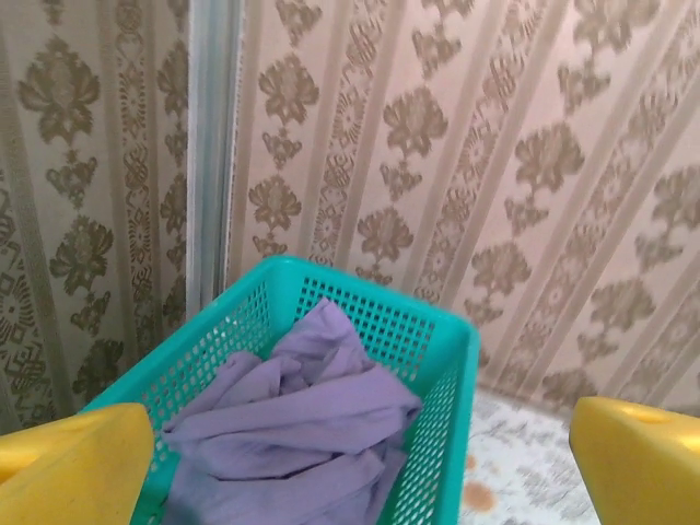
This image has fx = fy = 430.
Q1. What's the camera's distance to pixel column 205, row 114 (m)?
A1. 0.461 m

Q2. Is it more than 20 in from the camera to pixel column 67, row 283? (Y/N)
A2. N

